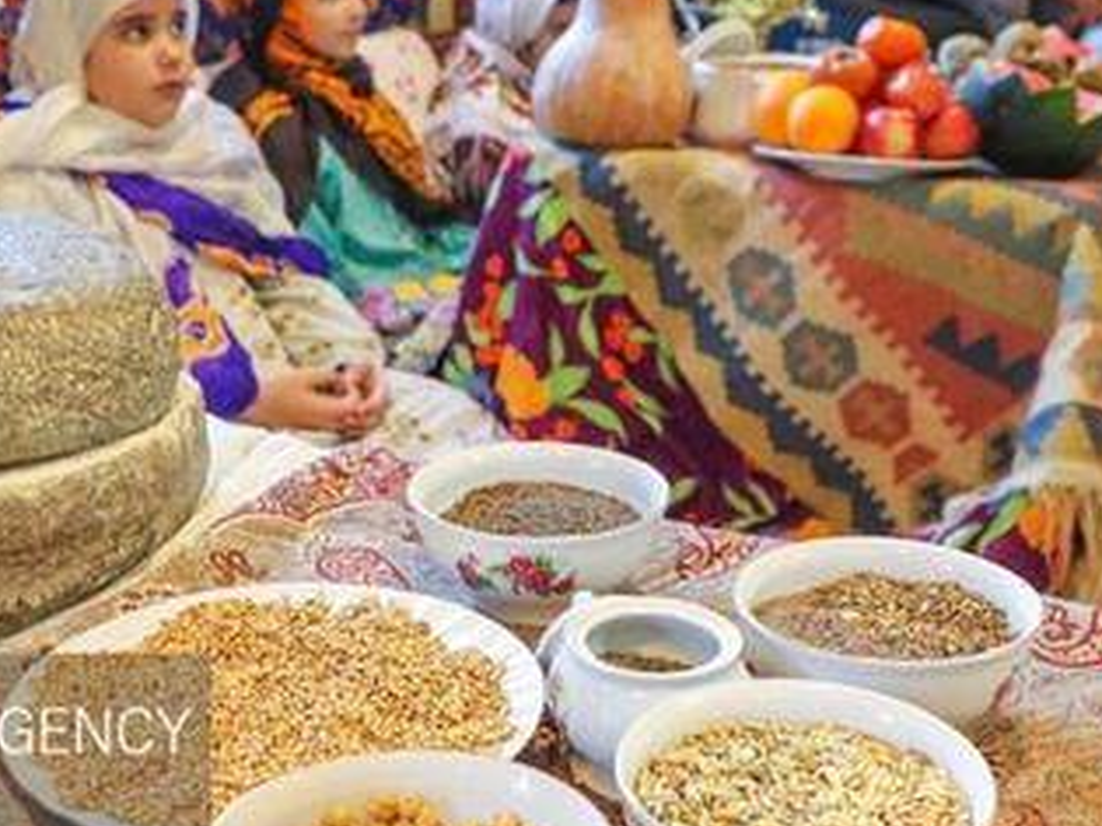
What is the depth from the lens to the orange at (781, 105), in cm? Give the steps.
Edge pixels: (792, 68), (765, 143)
Real size across the view: about 10.2 cm
Apparent size = sqrt((792 - 765)^2 + (143 - 68)^2) = 80 px
Focal length: about 1620 px
Depth = focal length * real size / apparent size = 1620 * 10.2 / 80 = 206.6 cm
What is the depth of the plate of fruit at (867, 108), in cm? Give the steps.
Edge pixels: (753, 118), (977, 120)
Real size across the view: about 27.9 cm
Apparent size = sqrt((977 - 753)^2 + (120 - 118)^2) = 224 px
Depth = focal length * real size / apparent size = 1620 * 27.9 / 224 = 201.8 cm
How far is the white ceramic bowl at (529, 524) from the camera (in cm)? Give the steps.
Edge pixels: (417, 531), (673, 531)
Real size across the view: about 15.4 cm
Apparent size = 673 - 417 = 256 px
Depth = focal length * real size / apparent size = 1620 * 15.4 / 256 = 97.5 cm
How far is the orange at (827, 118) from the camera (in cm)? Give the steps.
Edge pixels: (786, 118), (860, 118)
Real size across the view: about 9.3 cm
Apparent size = 860 - 786 = 74 px
Depth = focal length * real size / apparent size = 1620 * 9.3 / 74 = 203.6 cm
